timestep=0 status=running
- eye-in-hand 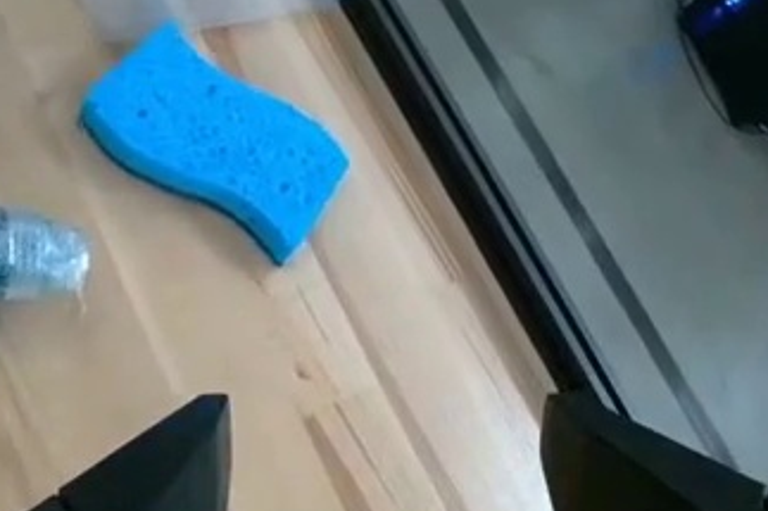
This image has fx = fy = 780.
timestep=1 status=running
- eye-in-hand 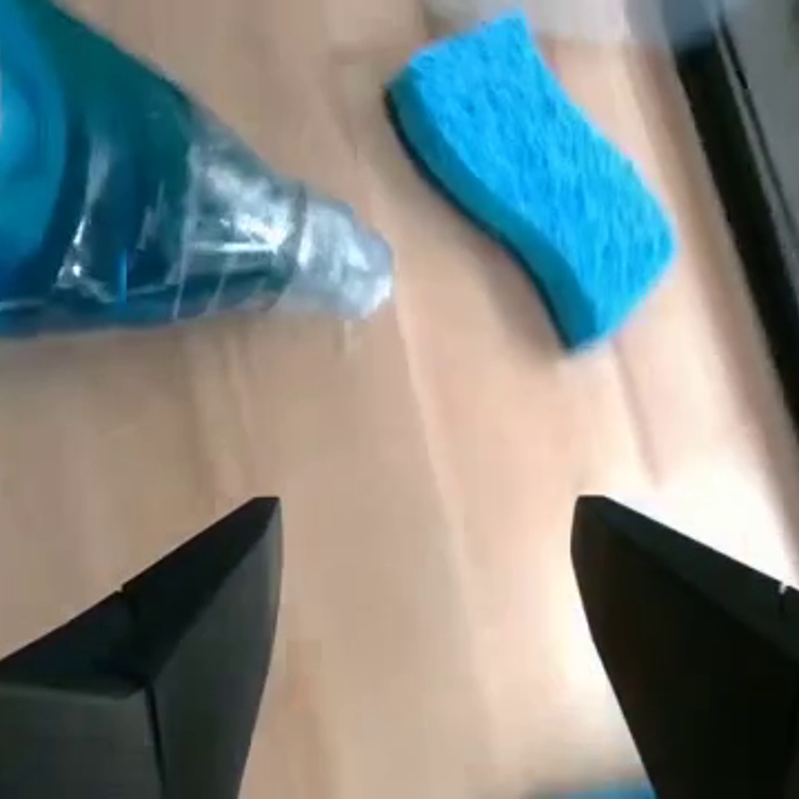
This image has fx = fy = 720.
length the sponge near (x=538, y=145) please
Around 4.2 inches, longest side.
